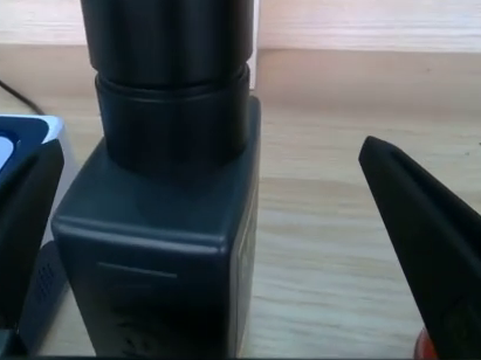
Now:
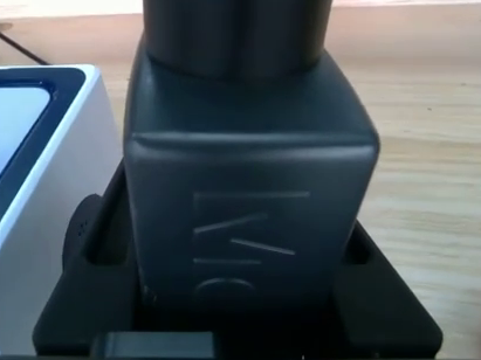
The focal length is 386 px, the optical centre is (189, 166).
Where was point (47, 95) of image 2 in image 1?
[11, 144]
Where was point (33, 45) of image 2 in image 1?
[5, 74]
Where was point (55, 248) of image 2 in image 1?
hidden
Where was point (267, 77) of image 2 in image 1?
[188, 178]
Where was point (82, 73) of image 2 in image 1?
[45, 124]
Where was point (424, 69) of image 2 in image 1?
[373, 115]
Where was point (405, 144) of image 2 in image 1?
[352, 189]
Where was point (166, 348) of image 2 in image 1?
on the gripper
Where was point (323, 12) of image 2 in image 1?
[235, 125]
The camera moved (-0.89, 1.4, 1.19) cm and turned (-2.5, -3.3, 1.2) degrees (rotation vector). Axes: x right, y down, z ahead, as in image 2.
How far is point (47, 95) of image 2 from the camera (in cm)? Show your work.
In image 1: (11, 144)
Lens distortion: small
Without the rotation = (11, 144) rotated by (2.5, 3.3, -1.2) degrees = (36, 131)
Disparity in y = 131 - 95 = 36 px
Pixels from centre = 131 - 166 = -35 px
Depth = (focal length × move down - pixels from centre × move ahead) / disparity = (386 × 1.4 - (-35) × 1.19) / 36 = (540.4 - (-41.65)) / 36 = 582.05 / 36 = 16.2 cm
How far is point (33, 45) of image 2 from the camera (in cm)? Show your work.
In image 1: (5, 74)
Lens distortion: small
Without the rotation = (5, 74) rotated by (2.5, 3.3, -1.2) degrees = (28, 62)
Disparity in y = 62 - 45 = 17 px
Pixels from centre = 62 - 166 = -104 px
Depth = (focal length × move down - pixels from centre × move ahead) / disparity = (386 × 1.4 - (-104) × 1.19) / 17 = (540.4 - (-123.76)) / 17 = 664.16 / 17 = 39.1 cm
